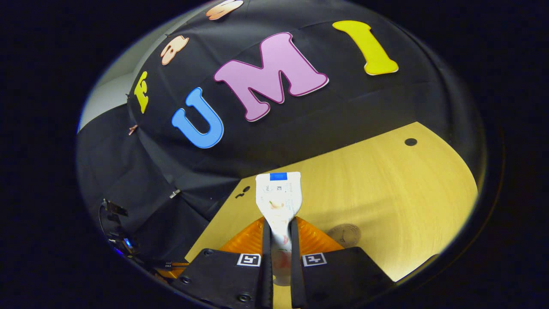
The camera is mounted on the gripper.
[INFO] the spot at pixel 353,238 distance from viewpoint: 8.7 inches
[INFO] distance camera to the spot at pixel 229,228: 20.2 inches
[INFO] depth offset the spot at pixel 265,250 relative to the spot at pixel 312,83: -13.2 inches
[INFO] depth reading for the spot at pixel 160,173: 30.7 inches
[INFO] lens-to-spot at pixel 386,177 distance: 11.7 inches
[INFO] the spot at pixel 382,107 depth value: 15.1 inches
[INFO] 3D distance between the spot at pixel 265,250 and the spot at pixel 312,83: 20.7 inches
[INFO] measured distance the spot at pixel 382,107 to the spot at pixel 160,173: 56.4 inches
